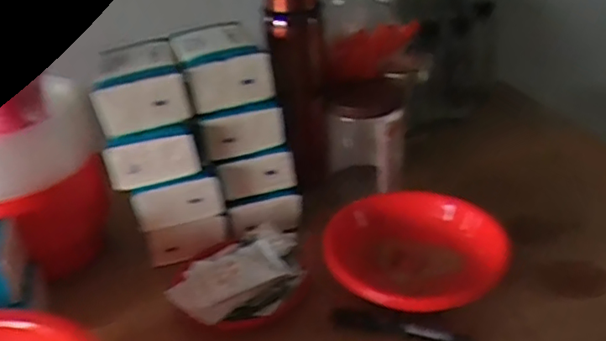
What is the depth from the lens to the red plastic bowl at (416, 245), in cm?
62.8
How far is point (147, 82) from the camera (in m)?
0.621
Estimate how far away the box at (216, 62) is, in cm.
68.5
